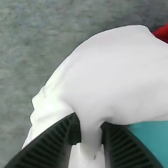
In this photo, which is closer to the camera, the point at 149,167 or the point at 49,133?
the point at 149,167

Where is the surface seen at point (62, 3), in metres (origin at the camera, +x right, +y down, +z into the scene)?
(-0.028, -0.104, 0.271)

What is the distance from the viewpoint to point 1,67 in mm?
271

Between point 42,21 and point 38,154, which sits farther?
point 42,21

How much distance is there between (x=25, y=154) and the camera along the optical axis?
92 millimetres

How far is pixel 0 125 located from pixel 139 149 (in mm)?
215

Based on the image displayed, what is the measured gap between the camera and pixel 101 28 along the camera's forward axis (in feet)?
0.863

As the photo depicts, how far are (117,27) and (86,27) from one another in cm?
4.0

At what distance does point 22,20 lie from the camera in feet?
0.896

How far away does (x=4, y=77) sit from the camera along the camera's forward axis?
269 millimetres

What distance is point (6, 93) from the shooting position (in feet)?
0.878

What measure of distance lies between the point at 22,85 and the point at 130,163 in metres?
0.206

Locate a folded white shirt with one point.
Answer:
[134,85]

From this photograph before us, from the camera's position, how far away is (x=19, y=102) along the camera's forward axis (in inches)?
10.44

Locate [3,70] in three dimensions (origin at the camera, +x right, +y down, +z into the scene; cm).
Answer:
(-10.1, -1.7, 27.0)

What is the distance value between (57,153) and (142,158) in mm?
38

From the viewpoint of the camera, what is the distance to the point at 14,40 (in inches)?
10.68
